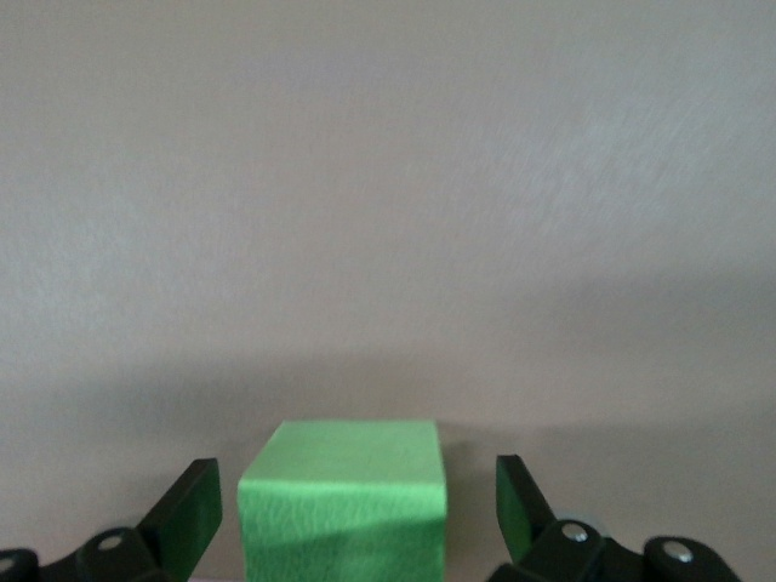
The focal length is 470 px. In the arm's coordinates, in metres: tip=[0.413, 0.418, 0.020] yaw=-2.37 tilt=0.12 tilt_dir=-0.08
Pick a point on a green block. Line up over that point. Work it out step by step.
Green block: at (343, 497)
Going straight down, the gripper lands at: (360, 463)
Gap right in the picture ≈ 0.001 m
Gap up in the picture ≈ 0.005 m, after correcting for the viewing angle (in raw pixels, the point is below the landing spot)
Picture right, in the arm's axes = (cos(yaw), sin(yaw)) = (cos(-2.37), sin(-2.37)) = (-0.717, -0.697)
Picture up, in the arm's axes = (-sin(yaw), cos(yaw)) = (0.697, -0.717)
Move = gap right × picture right + gap up × picture up = 0.001 × (-0.717, -0.697) + 0.005 × (0.697, -0.717) = (0.003, -0.004) m
Goal = tip + move = (0.413, 0.418) + (0.003, -0.004) = (0.416, 0.414) m
Length of the move = √(0.003² + (-0.004)²) = 0.005 m
Lined up before moving (within 0.02 m)? 0.005 < 0.02, so yes
